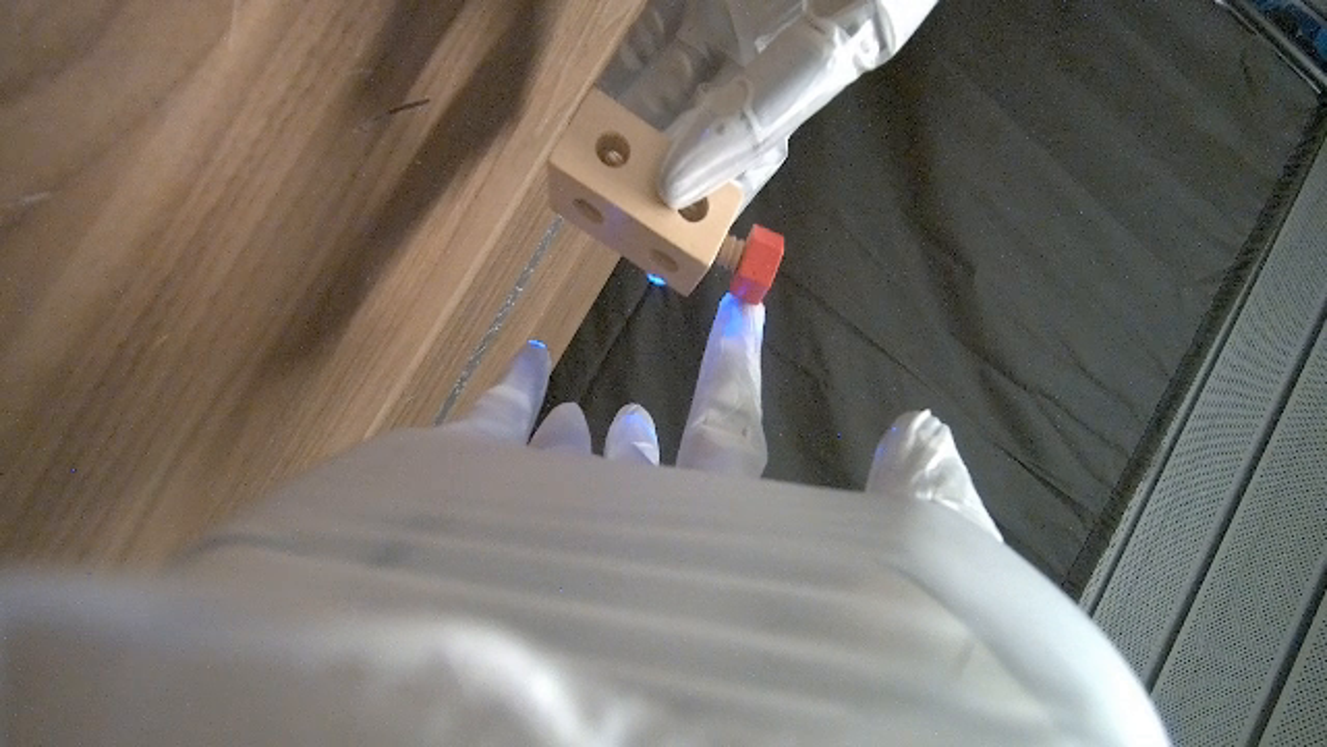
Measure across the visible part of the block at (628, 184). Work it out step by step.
Actual size: about 5.4 cm
Edges: (560, 139), (720, 246)
Size in pixels = sqrt((720 - 560)^2 + (246 - 139)^2) = 192 px
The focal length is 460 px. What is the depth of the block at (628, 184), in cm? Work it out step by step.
Distance = focal length * actual size / size in pixels = 460 * 5.4 / 192 = 12.9 cm
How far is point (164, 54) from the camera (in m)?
0.112
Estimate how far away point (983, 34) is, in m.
0.682
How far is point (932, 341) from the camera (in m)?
0.671
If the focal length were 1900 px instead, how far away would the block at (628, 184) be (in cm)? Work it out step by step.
Distance = focal length * actual size / size in pixels = 1900 * 5.4 / 192 = 53.4 cm
